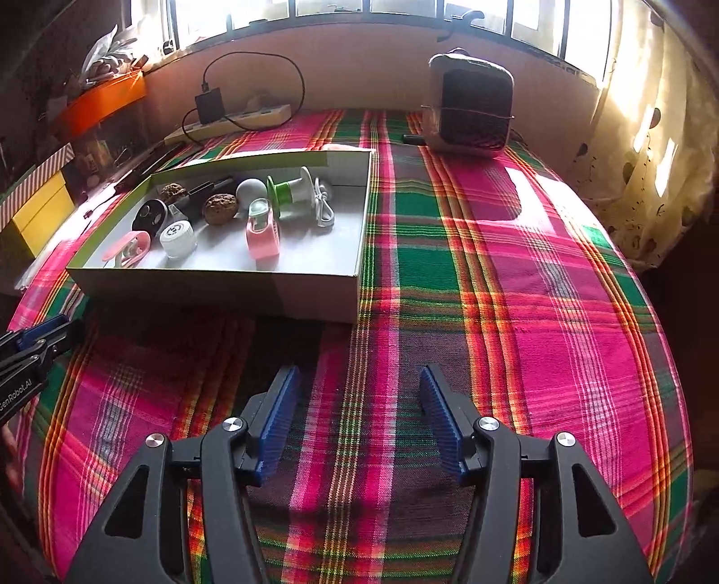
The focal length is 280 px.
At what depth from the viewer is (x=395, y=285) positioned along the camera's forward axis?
0.530 ft

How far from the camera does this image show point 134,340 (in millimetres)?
135

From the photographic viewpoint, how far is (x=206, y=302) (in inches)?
5.52

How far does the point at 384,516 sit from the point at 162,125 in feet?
2.626

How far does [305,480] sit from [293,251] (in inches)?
5.39

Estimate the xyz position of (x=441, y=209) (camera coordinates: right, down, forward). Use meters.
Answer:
(0.070, -0.077, 0.215)

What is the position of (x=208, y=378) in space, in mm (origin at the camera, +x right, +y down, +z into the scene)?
(-77, 40, 124)

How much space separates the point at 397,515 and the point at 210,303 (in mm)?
142

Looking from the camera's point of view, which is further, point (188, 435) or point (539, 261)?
point (539, 261)

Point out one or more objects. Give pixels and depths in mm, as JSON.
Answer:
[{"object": "small heater", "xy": [470, 107], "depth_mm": 240}]

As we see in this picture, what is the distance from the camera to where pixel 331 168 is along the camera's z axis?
21.9cm

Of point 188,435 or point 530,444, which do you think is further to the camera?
point 188,435

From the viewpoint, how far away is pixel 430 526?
82 mm

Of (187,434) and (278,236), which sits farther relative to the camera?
(278,236)

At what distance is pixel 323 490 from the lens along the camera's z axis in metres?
0.093

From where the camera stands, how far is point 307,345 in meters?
0.137

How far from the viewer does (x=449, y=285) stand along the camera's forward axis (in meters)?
0.161

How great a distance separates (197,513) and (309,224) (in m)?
0.195
